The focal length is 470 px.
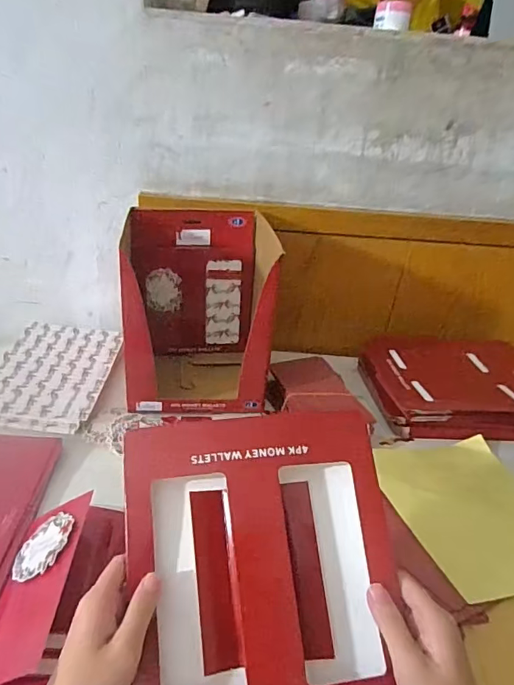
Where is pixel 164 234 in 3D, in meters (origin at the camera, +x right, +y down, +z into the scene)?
(-0.150, -0.171, 0.752)

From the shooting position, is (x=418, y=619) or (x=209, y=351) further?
(x=209, y=351)

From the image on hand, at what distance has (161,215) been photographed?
2.438ft

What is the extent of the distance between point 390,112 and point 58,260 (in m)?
0.598

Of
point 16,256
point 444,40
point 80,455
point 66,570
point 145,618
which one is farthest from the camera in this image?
point 16,256

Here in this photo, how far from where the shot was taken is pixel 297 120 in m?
0.764

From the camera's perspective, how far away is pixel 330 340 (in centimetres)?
91.1

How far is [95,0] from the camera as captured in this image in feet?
2.192

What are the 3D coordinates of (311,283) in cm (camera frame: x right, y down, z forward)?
(9.4, -10.3, 85.4)

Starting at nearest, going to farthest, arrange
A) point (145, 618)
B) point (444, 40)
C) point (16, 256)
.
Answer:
point (145, 618)
point (444, 40)
point (16, 256)

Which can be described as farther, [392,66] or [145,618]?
[392,66]

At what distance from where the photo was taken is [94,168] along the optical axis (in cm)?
76.6

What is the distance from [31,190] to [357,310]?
1.985 feet

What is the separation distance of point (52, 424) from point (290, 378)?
0.350 meters

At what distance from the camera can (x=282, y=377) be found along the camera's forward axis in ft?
2.368

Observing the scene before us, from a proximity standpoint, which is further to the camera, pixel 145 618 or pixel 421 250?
pixel 421 250

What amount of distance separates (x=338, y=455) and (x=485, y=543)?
10.47 inches

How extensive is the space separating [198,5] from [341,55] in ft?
0.798

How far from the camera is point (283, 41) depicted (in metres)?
0.721

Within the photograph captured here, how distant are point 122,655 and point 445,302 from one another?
0.794 metres

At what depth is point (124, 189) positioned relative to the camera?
0.786 metres

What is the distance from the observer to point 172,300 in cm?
77.7

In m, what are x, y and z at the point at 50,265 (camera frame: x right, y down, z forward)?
(-0.370, -0.137, 0.822)
